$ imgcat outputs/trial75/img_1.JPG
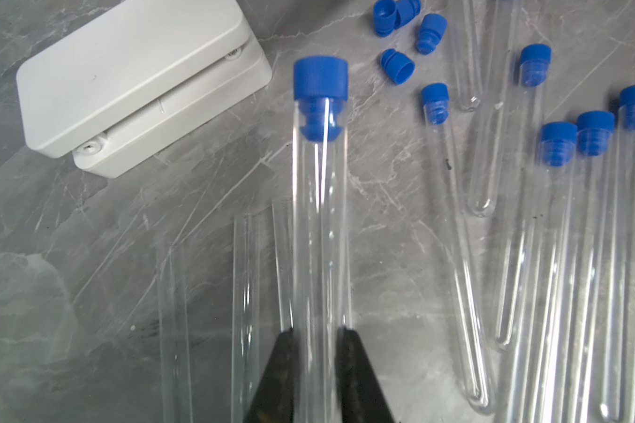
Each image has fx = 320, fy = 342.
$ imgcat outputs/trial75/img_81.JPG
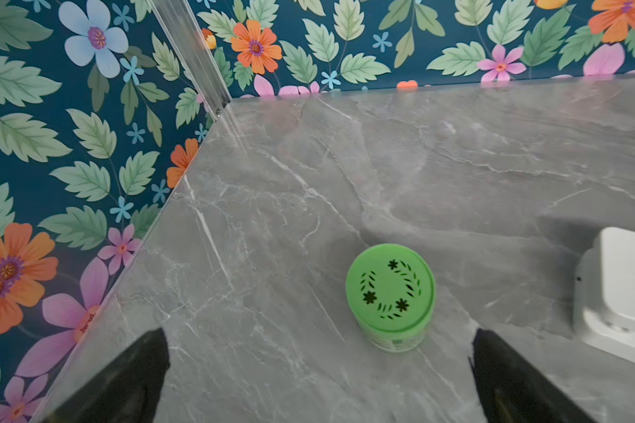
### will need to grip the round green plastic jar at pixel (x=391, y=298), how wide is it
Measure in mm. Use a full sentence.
The width across the round green plastic jar at pixel (x=391, y=298) works out to 66 mm.

